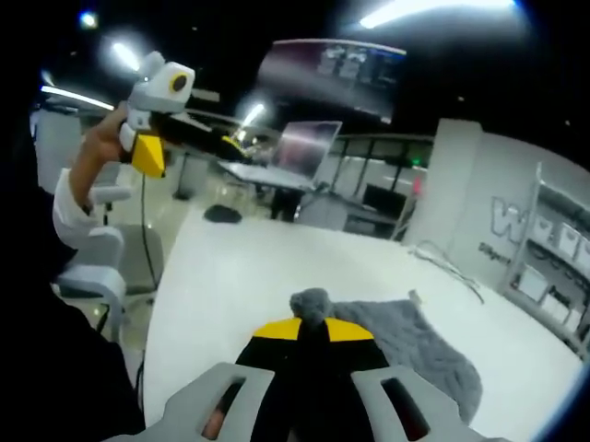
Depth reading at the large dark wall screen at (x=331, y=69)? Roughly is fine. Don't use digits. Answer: fifty-five centimetres
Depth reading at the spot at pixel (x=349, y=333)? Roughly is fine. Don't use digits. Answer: nine centimetres
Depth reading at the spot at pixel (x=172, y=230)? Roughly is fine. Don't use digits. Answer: one hundred eighty-six centimetres
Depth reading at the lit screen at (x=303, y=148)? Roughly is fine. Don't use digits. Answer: sixty-nine centimetres
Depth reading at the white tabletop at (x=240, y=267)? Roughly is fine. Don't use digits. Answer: twenty-nine centimetres
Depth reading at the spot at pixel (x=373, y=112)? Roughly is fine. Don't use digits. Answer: fifty-four centimetres
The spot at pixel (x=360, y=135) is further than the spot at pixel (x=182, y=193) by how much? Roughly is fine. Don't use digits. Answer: one hundred seventy-one centimetres
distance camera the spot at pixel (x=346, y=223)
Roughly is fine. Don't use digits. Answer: two hundred forty-four centimetres
